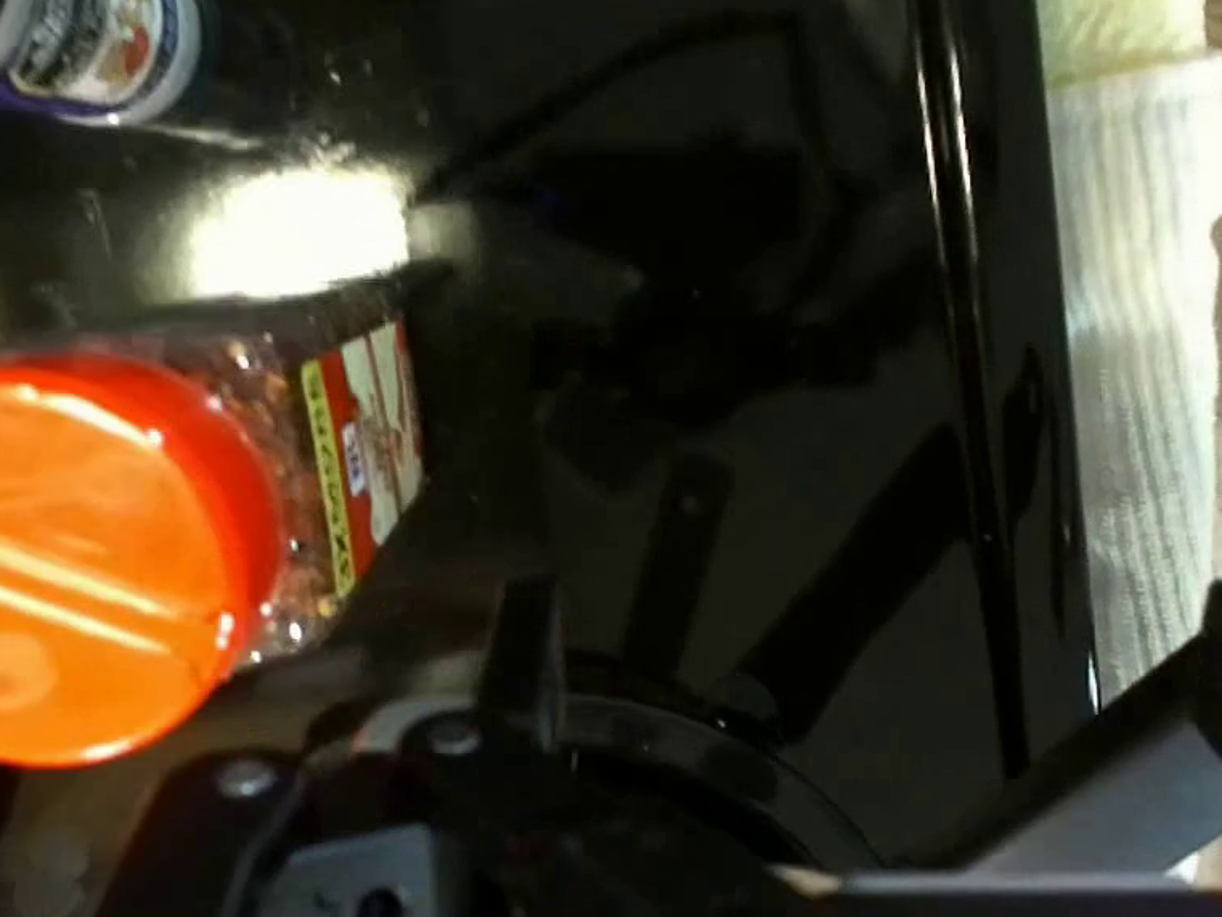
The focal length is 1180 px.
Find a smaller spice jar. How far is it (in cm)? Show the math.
Position in the image: (113, 506)
Opposite edges: (88, 338), (159, 735)
Size in the image = sqrt((159 - 88)**2 + (735 - 338)**2) = 403 px
True size ~ 5.6 cm
Depth = focal length * true size / size in the image = 1180 * 5.6 / 403 = 16.4 cm
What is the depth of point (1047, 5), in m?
0.353
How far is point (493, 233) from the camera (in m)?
0.295
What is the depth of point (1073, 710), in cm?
33.0
